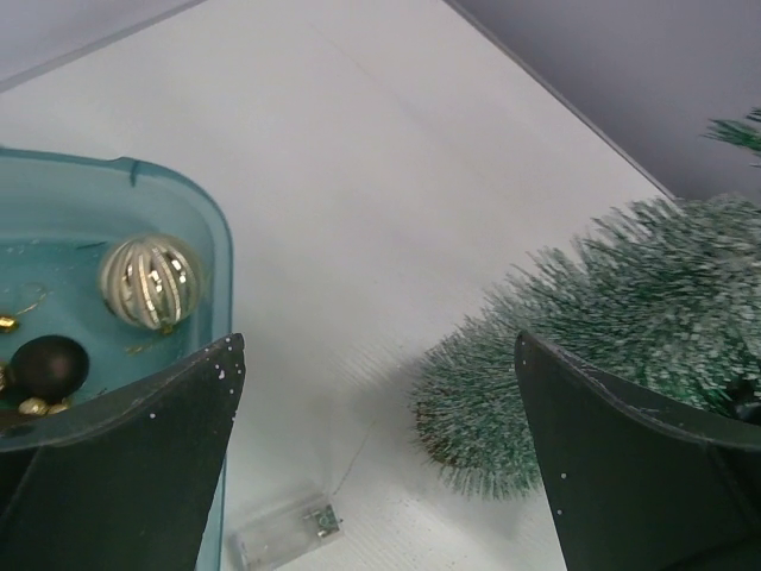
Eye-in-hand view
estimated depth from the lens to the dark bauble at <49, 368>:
32 centimeters.
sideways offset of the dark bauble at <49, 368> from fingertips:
23 centimeters left.
